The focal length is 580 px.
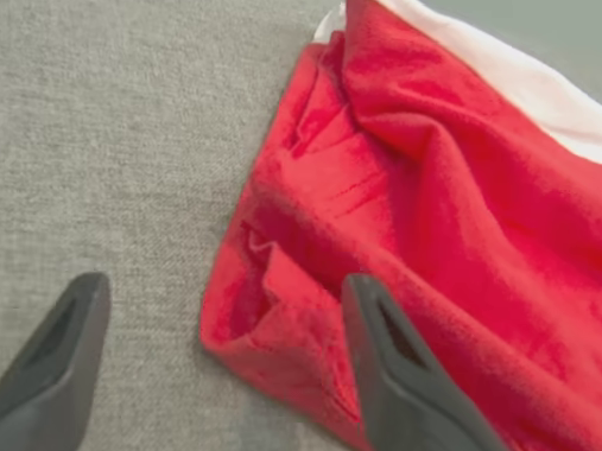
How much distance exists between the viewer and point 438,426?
75 mm

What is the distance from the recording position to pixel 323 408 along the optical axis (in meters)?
0.12

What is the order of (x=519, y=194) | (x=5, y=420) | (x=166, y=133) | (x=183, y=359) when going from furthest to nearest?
1. (x=519, y=194)
2. (x=166, y=133)
3. (x=183, y=359)
4. (x=5, y=420)

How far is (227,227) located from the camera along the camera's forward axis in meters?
0.14

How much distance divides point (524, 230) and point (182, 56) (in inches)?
4.25

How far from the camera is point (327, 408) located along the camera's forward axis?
0.384ft

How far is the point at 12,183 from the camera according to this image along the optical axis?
4.56 inches

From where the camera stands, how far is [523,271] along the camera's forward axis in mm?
149

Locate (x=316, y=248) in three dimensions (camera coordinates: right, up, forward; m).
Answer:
(0.003, -0.005, 0.127)

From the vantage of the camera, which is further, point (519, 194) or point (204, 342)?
point (519, 194)

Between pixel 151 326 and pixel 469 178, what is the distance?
90mm

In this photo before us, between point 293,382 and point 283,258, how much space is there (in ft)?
0.09

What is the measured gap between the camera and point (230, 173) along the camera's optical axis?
0.486 feet

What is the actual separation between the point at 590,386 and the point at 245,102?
11.2 centimetres

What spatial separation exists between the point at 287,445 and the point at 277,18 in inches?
5.92

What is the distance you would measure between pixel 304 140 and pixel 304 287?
5.2 centimetres

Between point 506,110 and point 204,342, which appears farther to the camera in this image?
point 506,110

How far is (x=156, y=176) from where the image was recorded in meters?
0.14

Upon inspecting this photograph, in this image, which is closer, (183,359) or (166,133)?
(183,359)

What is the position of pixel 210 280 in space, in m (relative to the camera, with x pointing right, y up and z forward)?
(-0.020, -0.012, 0.125)

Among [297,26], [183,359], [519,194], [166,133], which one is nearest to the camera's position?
[183,359]

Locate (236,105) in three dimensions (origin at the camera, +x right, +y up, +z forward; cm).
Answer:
(-1.8, 3.5, 16.6)

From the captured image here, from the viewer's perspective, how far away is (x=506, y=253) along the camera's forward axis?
0.488ft
